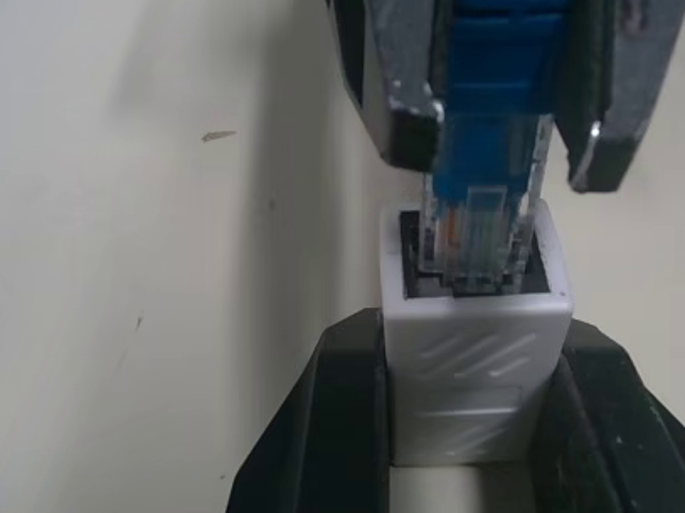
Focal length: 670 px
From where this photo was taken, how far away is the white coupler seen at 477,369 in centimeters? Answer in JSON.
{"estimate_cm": 7.5}

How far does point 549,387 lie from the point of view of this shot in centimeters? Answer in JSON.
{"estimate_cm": 7.6}

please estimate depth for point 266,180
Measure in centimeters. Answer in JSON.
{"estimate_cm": 13.7}

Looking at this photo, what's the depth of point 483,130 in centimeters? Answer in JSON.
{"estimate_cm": 6.1}

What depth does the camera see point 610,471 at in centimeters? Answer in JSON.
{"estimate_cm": 6.0}

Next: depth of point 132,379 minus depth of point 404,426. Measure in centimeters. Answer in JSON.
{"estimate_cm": 2.3}

